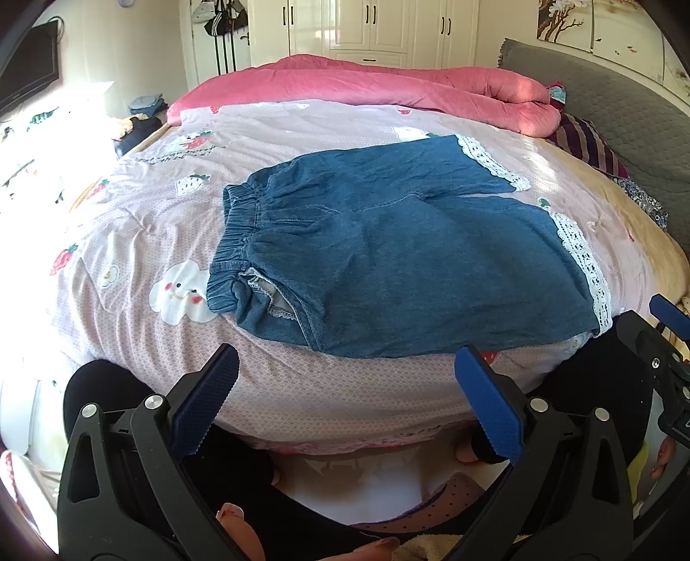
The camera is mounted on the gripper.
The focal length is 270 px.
[INFO] the spot at (295, 477) depth (from camera) (cm): 48.1
[INFO] depth to the spot at (365, 171) (cm): 37.8
[INFO] the spot at (166, 244) z-depth (cm): 27.8
[INFO] d(the spot at (295, 477), the spot at (394, 474)) (cm): 23.3
[INFO] distance from camera to the spot at (389, 137) (cm): 51.0
[INFO] spatial distance the spot at (365, 171) to the spot at (389, 137) (cm): 20.2
[INFO] closest between the spot at (444, 267) and the spot at (394, 474): spot at (444, 267)
